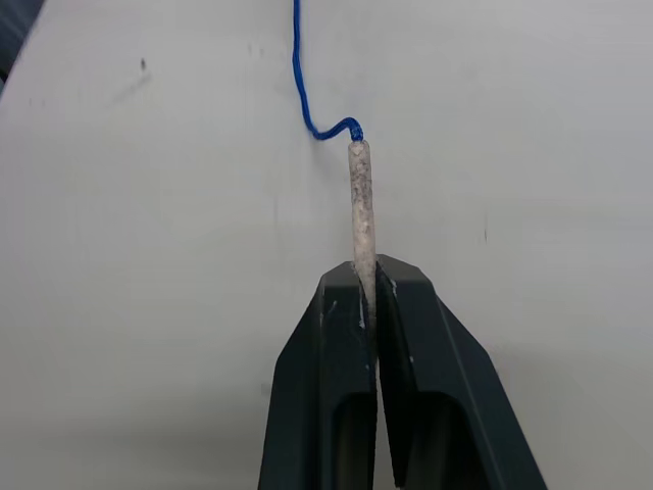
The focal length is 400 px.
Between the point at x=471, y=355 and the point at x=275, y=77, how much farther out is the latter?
8.7 centimeters
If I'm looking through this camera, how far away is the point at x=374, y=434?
6.1 centimeters
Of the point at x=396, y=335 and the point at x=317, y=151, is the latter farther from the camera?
Yes
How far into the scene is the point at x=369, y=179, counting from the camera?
10.4 centimeters
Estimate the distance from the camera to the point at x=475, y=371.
6.3 centimeters
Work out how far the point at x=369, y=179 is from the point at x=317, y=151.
4.2 centimeters
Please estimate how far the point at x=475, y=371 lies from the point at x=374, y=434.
1.9 centimeters
